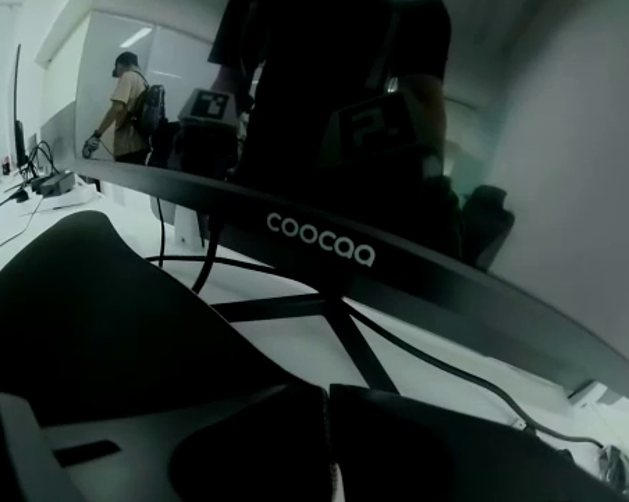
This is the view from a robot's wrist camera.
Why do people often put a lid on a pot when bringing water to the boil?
A lid traps heat and steam, so the water boils sooner.
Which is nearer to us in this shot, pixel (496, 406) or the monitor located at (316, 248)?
The monitor located at (316, 248).
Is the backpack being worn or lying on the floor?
The backpack is being worn on a person's back.
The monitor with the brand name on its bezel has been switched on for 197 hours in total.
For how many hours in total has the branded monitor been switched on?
197 hours
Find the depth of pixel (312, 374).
12.9 centimetres.
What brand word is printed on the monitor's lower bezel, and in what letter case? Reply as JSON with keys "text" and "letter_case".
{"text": "coocaa", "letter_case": "lowercase"}
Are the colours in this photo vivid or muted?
The colours are muted, with a mostly grey, slightly greenish look.
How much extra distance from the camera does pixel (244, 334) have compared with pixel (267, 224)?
6.4 centimetres.
